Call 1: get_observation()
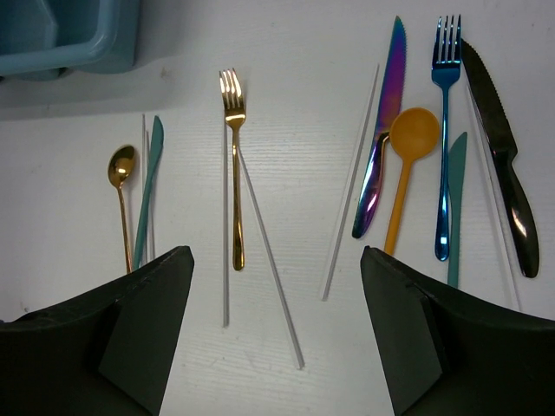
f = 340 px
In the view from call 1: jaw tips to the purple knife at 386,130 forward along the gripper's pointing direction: 17.9 cm
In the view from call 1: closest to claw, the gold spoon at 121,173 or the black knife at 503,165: The black knife
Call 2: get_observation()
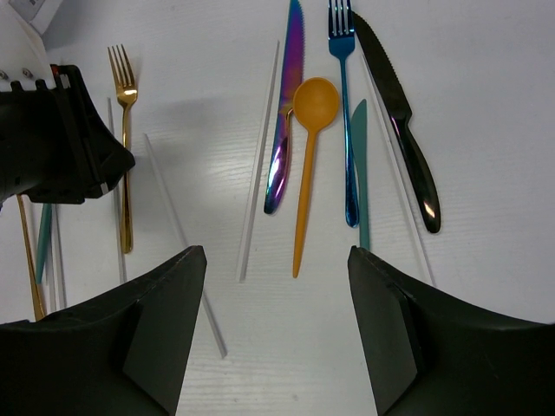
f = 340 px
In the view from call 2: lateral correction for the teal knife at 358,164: Right
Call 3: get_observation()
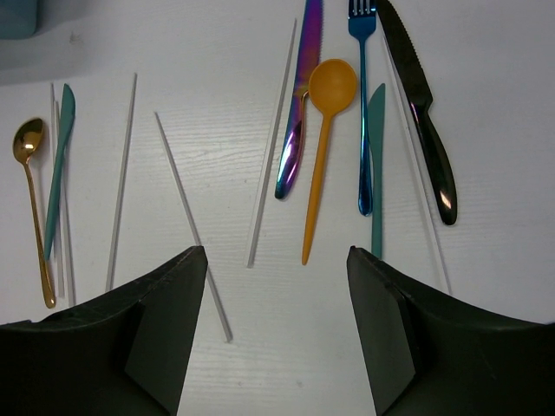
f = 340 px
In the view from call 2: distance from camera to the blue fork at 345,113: 30.3 cm
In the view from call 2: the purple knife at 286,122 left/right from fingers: 1.0 cm right
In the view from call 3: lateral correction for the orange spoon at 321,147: Right
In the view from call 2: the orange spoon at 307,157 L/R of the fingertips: Right
